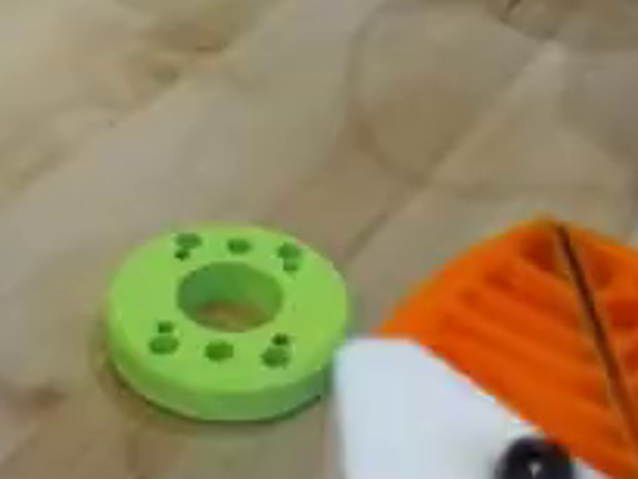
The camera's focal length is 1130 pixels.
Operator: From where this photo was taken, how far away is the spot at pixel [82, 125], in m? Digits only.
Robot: 0.517
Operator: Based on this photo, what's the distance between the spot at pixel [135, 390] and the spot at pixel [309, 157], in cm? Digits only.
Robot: 16.5
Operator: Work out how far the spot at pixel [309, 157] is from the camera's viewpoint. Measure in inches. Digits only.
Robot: 20.2
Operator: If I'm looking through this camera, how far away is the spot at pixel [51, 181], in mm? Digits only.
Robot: 480
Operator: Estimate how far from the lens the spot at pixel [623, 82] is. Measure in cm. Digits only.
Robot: 59.8
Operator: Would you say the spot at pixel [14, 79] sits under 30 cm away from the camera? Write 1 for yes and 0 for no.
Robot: 0
